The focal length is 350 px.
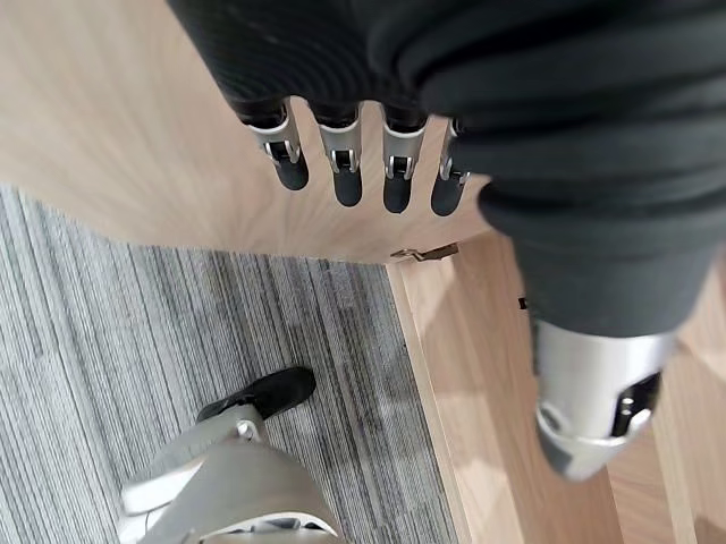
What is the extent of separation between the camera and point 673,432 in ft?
0.893

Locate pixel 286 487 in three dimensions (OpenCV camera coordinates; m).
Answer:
(-0.049, 0.115, 0.206)

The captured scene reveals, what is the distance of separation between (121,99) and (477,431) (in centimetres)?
65.9

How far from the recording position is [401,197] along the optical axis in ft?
0.566

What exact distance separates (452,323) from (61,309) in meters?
0.599

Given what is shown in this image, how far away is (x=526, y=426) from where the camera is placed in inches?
26.25

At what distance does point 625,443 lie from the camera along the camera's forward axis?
0.072 meters

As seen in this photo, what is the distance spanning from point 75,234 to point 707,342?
74.6 centimetres

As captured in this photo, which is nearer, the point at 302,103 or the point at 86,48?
the point at 86,48

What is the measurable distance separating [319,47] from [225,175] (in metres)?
0.213

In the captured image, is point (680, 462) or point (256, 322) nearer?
point (680, 462)

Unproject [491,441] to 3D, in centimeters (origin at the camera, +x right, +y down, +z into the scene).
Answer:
(21.8, 27.4, 64.6)

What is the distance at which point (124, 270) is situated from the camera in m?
0.535

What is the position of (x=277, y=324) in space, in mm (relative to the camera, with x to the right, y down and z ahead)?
(-159, 58, 601)

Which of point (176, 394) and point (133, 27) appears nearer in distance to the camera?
point (133, 27)

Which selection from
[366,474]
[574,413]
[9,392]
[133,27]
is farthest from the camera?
[366,474]

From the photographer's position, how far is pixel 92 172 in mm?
246

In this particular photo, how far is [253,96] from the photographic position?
79mm

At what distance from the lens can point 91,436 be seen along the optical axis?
20.26 inches

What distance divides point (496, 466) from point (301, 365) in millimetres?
398

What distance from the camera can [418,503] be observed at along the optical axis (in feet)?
2.197

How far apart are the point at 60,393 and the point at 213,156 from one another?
0.503m

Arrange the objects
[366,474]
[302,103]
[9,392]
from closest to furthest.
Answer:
[302,103] → [9,392] → [366,474]
